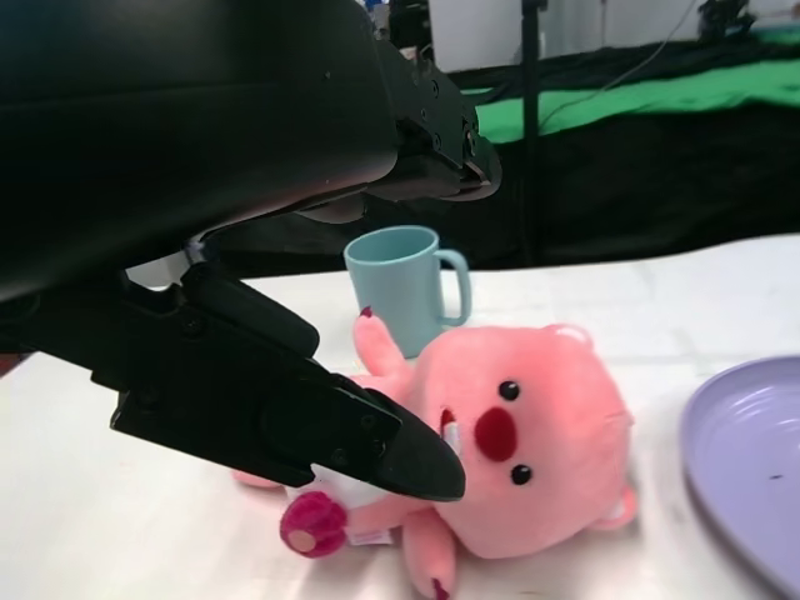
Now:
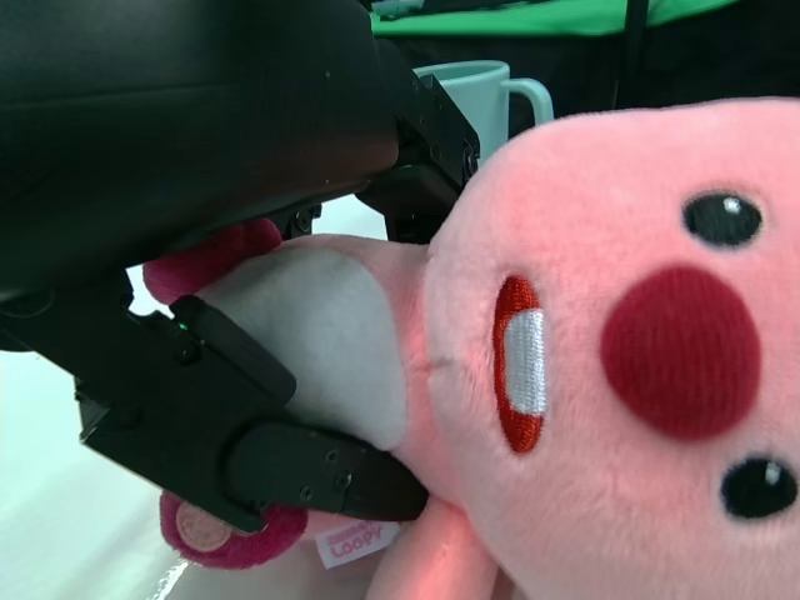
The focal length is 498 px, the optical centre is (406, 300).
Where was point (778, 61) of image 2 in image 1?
[635, 160]
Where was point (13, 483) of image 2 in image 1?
[160, 551]
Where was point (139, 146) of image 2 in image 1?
on the gripper
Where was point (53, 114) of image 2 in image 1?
on the gripper
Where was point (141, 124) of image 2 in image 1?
on the gripper
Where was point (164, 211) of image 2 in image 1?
on the gripper
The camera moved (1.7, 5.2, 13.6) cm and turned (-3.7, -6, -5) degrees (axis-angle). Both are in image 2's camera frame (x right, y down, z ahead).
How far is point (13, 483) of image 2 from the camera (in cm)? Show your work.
In image 1: (160, 551)
Lens distortion: small
With the camera's turn undone = (160, 551) rotated by (3.7, 6, 5) degrees = (210, 483)
Shift in x = 210 − 13 = 197 px
Pixels from centre = 210 − 406 = -196 px
Depth = (focal length × move right − pixels from centre × move ahead) ÷ shift = (498 × 1.7 − (-196) × 13.6) ÷ 197 = (846.6 − (-2665.6)) ÷ 197 = 3512.2 ÷ 197 = 17.8 cm
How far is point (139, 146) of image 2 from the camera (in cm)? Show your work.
In image 1: it moves with the camera, so can't triangulate
Depth by eye ≈ 5.8 cm
